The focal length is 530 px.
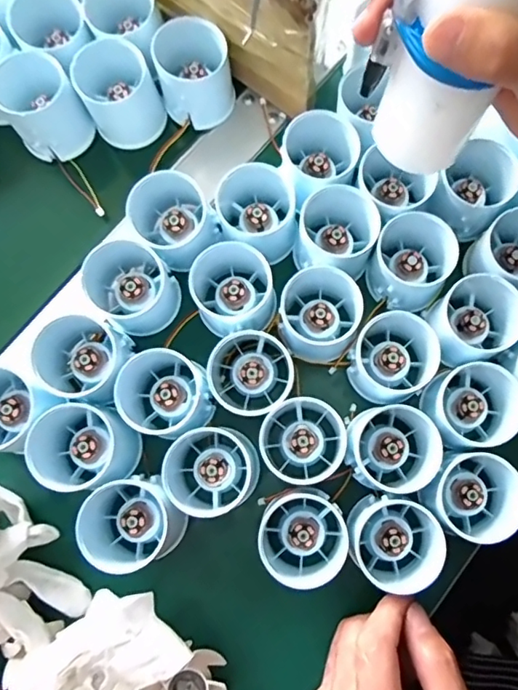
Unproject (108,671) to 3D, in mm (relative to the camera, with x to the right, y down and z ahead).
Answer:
(-86, 190, 312)

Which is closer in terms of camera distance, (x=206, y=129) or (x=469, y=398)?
(x=469, y=398)

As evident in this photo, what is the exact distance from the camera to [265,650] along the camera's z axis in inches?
13.70

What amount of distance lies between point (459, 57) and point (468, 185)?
0.547 feet

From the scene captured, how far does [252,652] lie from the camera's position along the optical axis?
1.130ft

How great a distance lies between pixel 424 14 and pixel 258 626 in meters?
0.36

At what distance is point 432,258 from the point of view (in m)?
0.37

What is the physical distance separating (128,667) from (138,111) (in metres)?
0.38

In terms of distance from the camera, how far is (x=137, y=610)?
332mm

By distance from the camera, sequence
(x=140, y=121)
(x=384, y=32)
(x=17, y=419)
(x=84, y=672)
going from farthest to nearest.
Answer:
(x=140, y=121) → (x=17, y=419) → (x=84, y=672) → (x=384, y=32)

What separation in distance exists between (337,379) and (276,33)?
23.0 centimetres

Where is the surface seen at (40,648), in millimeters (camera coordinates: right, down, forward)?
(-129, 181, 326)

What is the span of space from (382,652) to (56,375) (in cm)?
26.2

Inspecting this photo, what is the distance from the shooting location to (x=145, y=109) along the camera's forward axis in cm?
40.8

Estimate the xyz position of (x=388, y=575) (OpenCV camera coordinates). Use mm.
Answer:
(84, 148, 329)

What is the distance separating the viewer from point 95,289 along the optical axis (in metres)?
0.37

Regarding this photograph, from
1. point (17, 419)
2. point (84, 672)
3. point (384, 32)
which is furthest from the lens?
point (17, 419)

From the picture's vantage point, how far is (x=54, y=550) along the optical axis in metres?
0.35

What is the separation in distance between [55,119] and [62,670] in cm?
36.0

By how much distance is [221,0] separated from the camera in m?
0.36

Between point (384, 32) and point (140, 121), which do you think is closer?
point (384, 32)

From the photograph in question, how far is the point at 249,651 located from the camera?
34.4 cm
